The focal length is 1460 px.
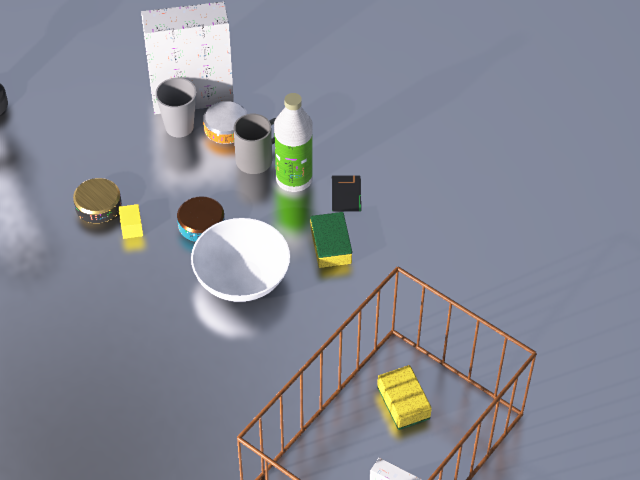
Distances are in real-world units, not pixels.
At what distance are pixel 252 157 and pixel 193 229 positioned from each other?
0.617 feet

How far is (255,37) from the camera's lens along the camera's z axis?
9.674 ft

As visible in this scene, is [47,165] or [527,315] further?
[47,165]

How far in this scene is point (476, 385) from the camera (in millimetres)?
2445

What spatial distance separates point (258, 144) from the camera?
2.667m

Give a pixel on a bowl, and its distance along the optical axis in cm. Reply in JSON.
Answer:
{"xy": [240, 259], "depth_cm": 260.5}

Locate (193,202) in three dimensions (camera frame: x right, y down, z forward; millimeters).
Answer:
(-229, -68, 2644)

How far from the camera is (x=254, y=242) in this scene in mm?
2607

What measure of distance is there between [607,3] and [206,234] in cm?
102.3

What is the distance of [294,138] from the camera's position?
2587 millimetres

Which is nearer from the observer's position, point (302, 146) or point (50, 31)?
point (302, 146)

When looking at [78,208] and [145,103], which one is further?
[145,103]

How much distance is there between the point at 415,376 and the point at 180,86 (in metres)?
0.747

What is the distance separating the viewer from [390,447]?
2380 mm

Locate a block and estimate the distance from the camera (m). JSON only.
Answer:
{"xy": [130, 221], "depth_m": 2.616}

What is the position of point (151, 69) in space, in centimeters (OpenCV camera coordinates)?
(-31.4, -31.7, 272.3)

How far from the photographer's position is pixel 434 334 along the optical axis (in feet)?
8.250

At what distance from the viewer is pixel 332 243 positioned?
8.490 ft

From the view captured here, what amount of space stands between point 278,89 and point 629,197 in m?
0.706
